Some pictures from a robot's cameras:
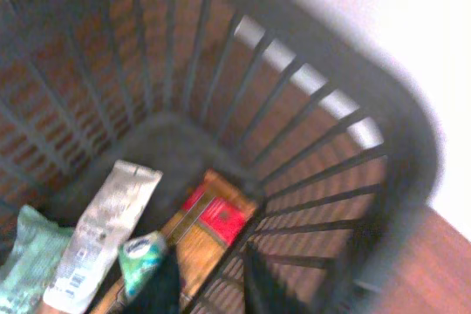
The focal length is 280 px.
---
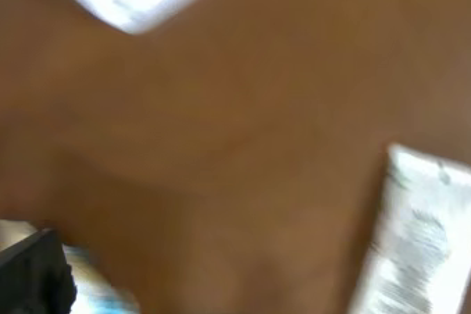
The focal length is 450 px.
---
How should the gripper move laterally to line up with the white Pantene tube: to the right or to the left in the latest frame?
right
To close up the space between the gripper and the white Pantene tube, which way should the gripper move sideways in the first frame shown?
left
